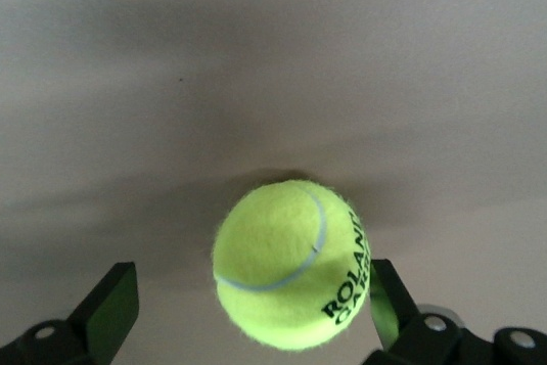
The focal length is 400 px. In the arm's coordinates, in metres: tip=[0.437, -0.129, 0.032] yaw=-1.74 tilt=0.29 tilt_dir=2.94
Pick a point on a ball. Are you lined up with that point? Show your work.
Ball: at (292, 255)
Going straight down, the gripper lands at: (254, 270)
Error right in the image ≈ 0.016 m
Error up in the image ≈ 0.016 m
Image right, in the arm's axes = (cos(yaw), sin(yaw)) = (cos(-1.74), sin(-1.74)) = (-0.168, -0.986)
Image up, in the arm's axes = (-sin(yaw), cos(yaw)) = (0.986, -0.168)
Move = error right × image right + error up × image up = 0.016 × (-0.168, -0.986) + 0.016 × (0.986, -0.168) = (0.013, -0.018) m
Target = tip + move = (0.437, -0.129) + (0.013, -0.018) = (0.450, -0.147) m
Distance to move = √(0.013² + (-0.018)²) = 0.022 m
Lined up (within 0.02 m)? 0.022 ≥ 0.02, so no
